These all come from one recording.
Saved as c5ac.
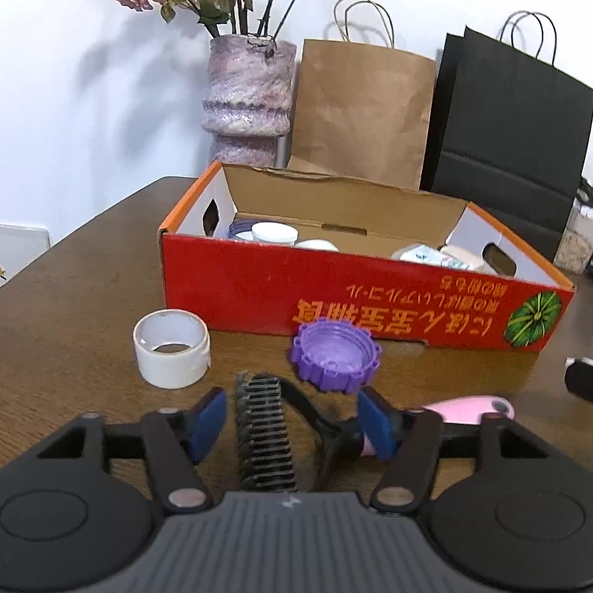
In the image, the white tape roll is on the left.
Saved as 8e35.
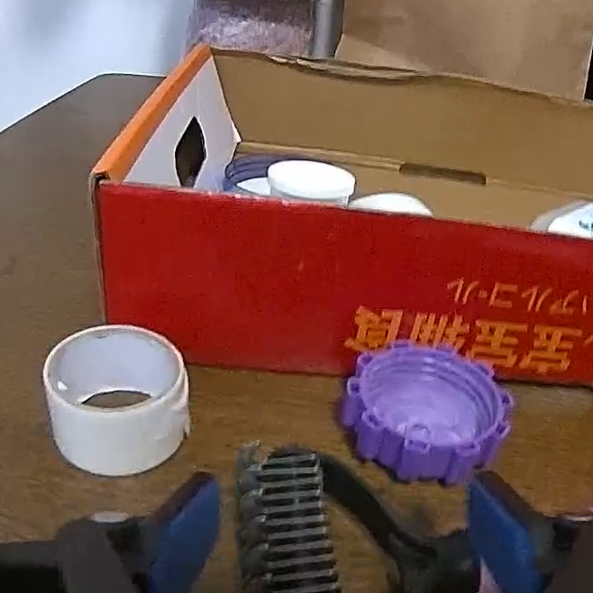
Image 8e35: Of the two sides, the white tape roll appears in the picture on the left.
